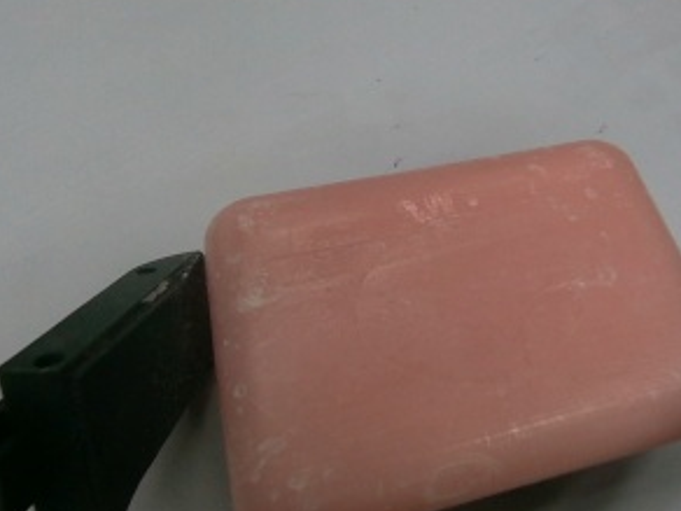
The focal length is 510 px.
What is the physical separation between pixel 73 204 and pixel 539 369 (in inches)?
4.00

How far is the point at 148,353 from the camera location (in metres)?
0.07

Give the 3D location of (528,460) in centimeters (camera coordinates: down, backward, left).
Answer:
(2.8, -6.7, -2.6)

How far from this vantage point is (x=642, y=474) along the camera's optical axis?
89 millimetres

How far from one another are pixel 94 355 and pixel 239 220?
0.093 ft

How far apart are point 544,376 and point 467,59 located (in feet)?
0.31

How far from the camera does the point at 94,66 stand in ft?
0.43

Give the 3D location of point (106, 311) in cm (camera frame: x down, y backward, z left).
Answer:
(0.7, -7.2, 3.1)

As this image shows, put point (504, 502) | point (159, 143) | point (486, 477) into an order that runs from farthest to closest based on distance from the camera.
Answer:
point (159, 143)
point (504, 502)
point (486, 477)

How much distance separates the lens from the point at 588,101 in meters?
0.12

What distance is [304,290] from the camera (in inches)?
2.98

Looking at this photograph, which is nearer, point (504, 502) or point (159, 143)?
point (504, 502)

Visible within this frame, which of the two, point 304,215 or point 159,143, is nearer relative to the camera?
point 304,215

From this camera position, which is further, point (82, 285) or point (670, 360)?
point (82, 285)

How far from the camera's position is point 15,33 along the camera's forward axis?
137 millimetres

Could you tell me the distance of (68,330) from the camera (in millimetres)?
68

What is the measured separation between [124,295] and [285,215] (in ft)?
0.08

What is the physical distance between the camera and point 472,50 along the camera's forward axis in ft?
0.44

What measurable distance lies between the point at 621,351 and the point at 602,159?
3.4 centimetres

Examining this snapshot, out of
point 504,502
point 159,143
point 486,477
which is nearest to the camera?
point 486,477

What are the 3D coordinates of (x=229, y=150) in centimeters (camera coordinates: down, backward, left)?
(-2.5, -12.1, 2.5)

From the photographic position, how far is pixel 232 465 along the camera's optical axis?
0.232ft

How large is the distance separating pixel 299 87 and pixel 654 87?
95mm
